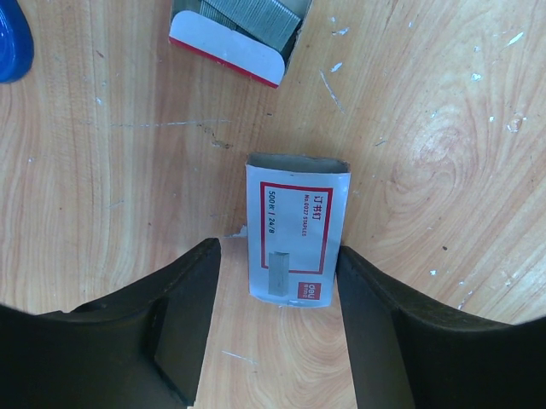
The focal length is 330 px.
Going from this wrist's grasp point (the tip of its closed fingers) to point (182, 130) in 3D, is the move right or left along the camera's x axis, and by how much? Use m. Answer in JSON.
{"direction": "left", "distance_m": 0.037}

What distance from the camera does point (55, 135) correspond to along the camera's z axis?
14.0cm

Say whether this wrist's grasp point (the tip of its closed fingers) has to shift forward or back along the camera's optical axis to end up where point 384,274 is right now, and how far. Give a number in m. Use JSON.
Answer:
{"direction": "back", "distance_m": 0.045}

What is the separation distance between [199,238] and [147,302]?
3.19 inches

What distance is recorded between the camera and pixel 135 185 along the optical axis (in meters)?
0.148

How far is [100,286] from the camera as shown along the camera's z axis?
18.6cm

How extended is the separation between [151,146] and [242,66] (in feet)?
0.179

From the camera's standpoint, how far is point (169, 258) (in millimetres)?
168

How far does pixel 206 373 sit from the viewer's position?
0.711ft

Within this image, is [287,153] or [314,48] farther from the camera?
[287,153]

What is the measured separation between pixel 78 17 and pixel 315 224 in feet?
0.368

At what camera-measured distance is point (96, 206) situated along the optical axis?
15.7 centimetres

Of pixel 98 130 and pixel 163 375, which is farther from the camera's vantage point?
pixel 98 130

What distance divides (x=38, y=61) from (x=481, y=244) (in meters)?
0.191

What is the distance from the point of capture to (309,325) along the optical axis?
18.0 centimetres

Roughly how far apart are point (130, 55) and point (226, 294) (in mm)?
118

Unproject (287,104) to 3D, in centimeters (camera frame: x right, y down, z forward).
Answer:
(0.3, -3.8, 12.1)

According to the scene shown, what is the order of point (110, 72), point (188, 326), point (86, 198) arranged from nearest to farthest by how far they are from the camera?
point (188, 326) → point (110, 72) → point (86, 198)

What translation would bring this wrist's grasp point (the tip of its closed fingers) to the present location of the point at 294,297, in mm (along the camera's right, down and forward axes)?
(8, 22, 1)

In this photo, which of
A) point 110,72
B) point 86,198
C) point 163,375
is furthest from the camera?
point 86,198

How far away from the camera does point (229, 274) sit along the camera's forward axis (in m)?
0.168

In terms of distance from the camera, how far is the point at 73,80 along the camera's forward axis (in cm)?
12.7

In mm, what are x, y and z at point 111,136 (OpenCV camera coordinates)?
(-69, -29, 137)

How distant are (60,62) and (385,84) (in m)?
0.119

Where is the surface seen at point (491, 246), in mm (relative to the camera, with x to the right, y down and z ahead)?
(90, 17, 140)

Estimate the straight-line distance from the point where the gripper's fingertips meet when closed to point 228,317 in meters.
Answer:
0.062

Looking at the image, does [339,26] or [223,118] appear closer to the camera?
[339,26]
